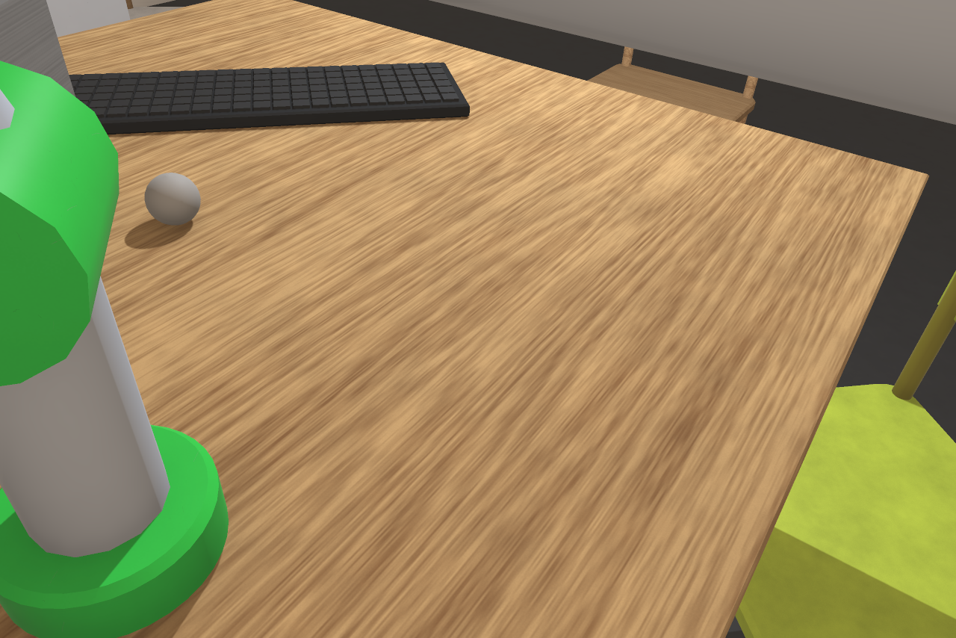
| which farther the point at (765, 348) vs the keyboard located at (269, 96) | keyboard located at (269, 96) |
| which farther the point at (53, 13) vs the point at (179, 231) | point at (53, 13) |
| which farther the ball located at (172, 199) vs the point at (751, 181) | point at (751, 181) |
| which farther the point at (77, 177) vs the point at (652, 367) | point at (652, 367) |
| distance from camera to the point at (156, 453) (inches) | 12.1 |
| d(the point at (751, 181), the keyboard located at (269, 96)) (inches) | 18.9 |
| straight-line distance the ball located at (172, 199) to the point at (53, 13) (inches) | 62.6 |
